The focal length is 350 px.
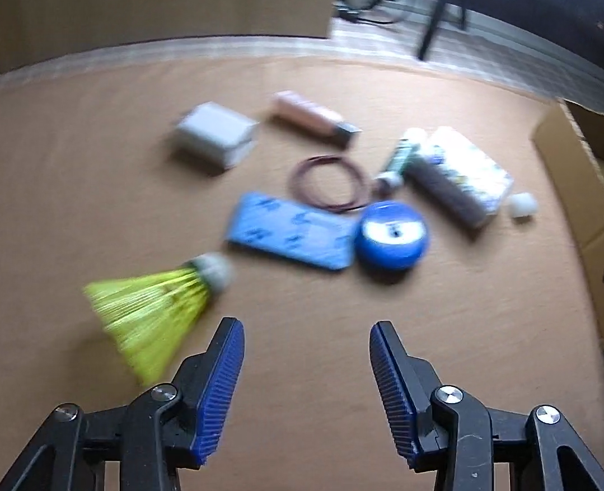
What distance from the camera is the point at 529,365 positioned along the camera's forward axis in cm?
20.3

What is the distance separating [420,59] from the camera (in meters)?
0.358

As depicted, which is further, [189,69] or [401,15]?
[401,15]

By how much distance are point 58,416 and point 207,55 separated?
351mm

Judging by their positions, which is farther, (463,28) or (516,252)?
(463,28)

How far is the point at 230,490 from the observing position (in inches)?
6.05

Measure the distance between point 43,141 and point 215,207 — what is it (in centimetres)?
19.2

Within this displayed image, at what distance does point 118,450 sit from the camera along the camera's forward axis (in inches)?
2.53

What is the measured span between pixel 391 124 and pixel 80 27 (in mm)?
371

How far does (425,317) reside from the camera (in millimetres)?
213

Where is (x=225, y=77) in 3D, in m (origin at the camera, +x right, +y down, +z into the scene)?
(-0.074, -0.160, 0.294)

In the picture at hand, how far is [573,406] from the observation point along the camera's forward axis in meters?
0.189

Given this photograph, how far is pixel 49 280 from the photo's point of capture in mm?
190

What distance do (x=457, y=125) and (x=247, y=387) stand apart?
0.299 m

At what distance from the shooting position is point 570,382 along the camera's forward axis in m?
0.198

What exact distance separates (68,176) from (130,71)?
139 millimetres

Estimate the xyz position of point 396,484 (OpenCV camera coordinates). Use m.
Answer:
(0.055, 0.143, 0.163)

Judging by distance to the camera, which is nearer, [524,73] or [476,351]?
[476,351]

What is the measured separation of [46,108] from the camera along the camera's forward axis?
25.8 cm

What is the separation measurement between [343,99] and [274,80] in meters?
0.068

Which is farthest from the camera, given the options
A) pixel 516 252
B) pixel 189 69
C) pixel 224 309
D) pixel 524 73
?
pixel 524 73

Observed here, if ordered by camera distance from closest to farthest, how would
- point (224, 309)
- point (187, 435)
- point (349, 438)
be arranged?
point (187, 435) < point (349, 438) < point (224, 309)

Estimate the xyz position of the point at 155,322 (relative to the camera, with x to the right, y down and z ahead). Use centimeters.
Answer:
(-7.0, 3.7, 15.0)
